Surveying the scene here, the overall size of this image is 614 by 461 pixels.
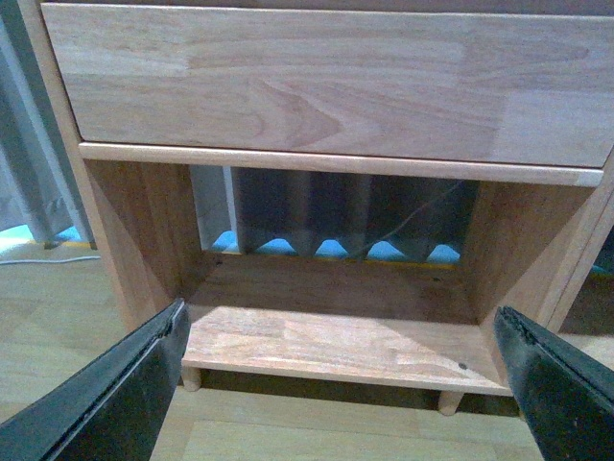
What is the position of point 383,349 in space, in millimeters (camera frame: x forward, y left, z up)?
(627, -125, -185)

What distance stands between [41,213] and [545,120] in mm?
1130

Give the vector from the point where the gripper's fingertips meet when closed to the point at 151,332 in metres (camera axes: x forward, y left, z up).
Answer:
(-0.018, 0.043, 0.000)

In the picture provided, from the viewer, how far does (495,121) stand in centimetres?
36.1

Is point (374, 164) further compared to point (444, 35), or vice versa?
point (374, 164)

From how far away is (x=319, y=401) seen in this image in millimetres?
718

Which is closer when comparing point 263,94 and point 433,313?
point 263,94

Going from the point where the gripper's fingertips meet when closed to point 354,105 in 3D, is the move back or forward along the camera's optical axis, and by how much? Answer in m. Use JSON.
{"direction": "forward", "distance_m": 0.264}

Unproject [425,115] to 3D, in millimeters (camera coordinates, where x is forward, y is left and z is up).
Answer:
(365, -113, 115)

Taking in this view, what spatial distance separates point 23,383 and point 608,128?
3.310ft

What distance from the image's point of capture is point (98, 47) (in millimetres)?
360

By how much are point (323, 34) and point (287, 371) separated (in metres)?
0.469

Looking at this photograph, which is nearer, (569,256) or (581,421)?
(581,421)

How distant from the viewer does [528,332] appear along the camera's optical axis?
8.9cm

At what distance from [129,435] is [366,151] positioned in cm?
35.2

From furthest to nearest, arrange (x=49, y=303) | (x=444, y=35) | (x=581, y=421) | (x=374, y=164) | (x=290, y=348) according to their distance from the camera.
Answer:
1. (x=49, y=303)
2. (x=290, y=348)
3. (x=374, y=164)
4. (x=444, y=35)
5. (x=581, y=421)

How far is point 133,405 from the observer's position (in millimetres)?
76

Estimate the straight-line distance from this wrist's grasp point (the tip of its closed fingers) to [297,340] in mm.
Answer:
560

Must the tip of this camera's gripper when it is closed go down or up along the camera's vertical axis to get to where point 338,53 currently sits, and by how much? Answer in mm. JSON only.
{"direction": "up", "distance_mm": 185}

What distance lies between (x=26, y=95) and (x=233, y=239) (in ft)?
1.720

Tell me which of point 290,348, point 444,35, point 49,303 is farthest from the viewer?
point 49,303

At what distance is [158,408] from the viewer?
8.6 cm

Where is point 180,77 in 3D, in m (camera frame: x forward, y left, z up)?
(0.367, 0.121, 0.153)

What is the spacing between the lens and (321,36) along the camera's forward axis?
1.104 ft

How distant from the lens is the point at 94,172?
17.18 inches

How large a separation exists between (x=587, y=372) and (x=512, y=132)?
1.141 feet

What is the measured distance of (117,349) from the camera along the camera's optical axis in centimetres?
7.9
